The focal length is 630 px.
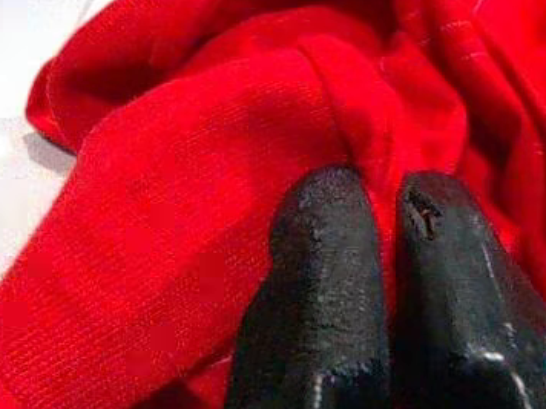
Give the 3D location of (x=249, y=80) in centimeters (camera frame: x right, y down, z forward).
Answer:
(-0.4, -2.1, 10.6)

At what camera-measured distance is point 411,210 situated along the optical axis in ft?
0.277

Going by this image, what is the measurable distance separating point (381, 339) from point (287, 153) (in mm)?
47

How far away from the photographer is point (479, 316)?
0.063m

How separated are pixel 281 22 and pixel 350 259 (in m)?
0.090

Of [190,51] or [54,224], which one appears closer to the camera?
[54,224]

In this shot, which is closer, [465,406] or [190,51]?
[465,406]

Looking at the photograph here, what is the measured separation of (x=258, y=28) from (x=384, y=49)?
1.23 inches

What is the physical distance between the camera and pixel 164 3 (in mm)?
157

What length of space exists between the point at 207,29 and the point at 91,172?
5.8 cm

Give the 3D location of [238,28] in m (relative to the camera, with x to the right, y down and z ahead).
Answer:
(-0.008, -0.043, 0.151)

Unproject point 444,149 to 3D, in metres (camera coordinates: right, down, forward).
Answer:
(0.033, -0.010, 0.116)

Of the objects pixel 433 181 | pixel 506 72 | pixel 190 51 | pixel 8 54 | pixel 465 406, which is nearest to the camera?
pixel 465 406

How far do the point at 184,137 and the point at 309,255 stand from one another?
0.045 m

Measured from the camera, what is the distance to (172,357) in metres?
0.098

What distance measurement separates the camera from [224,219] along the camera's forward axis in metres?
0.104

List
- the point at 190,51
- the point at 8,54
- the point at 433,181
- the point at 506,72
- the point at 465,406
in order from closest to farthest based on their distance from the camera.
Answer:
1. the point at 465,406
2. the point at 433,181
3. the point at 506,72
4. the point at 190,51
5. the point at 8,54

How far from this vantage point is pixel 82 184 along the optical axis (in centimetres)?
11.3

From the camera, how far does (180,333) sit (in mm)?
99

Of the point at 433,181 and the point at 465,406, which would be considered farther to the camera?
the point at 433,181

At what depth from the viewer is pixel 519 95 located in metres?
0.119

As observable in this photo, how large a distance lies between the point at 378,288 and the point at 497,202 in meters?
0.063

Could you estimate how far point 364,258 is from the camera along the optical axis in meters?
0.071
